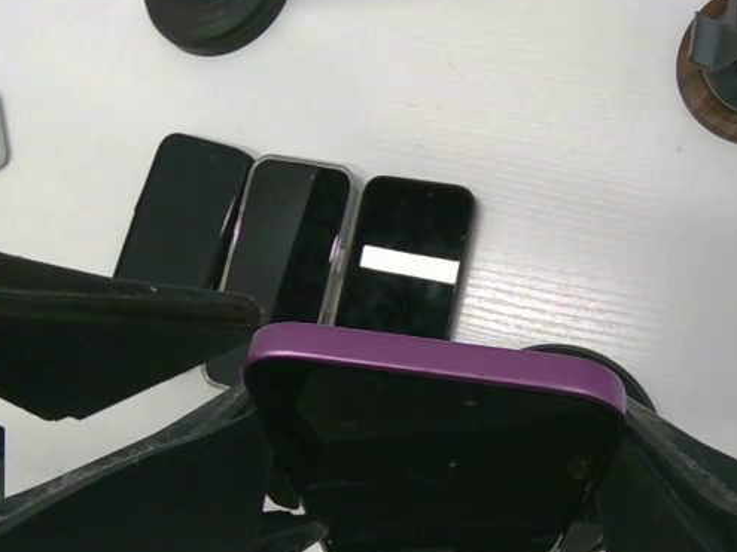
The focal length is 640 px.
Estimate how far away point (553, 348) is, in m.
0.35
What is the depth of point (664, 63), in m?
0.36
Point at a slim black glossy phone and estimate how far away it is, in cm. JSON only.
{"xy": [297, 216], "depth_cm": 39.8}
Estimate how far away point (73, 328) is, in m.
0.17
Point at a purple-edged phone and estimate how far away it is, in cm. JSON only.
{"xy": [445, 439], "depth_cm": 12.3}
